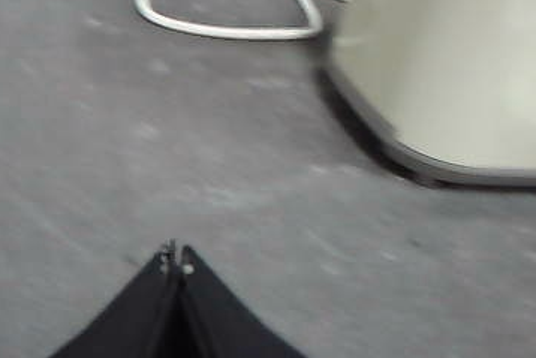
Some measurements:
- By how much, and which way, is the toaster off to the side of the gripper? Report lengths in cm. Round it.
- Right: 15 centimetres.
- Would moving the gripper 50 centimetres in its pointing direction leave it still before the toaster? Reply YES or NO.
- NO.
